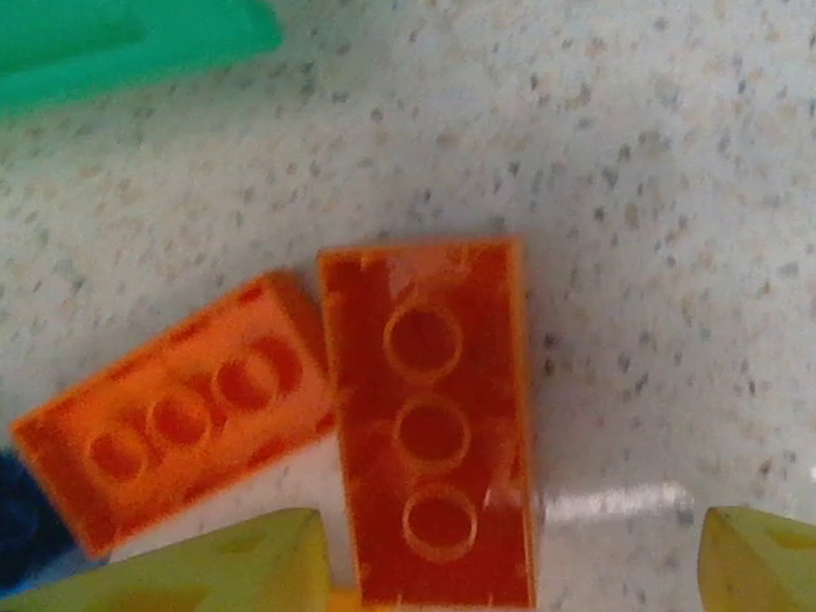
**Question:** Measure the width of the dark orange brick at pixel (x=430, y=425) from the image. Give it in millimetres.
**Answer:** Roughly 31 millimetres.

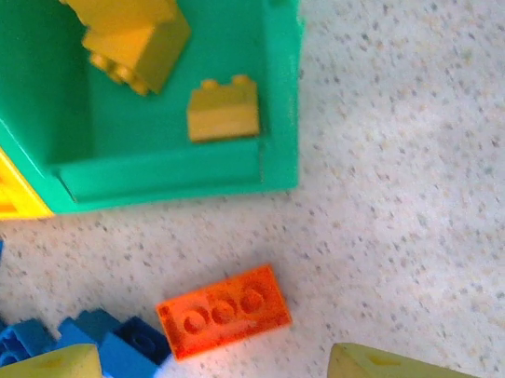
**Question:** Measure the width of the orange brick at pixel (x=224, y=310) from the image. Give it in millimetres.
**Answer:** Roughly 32 millimetres.

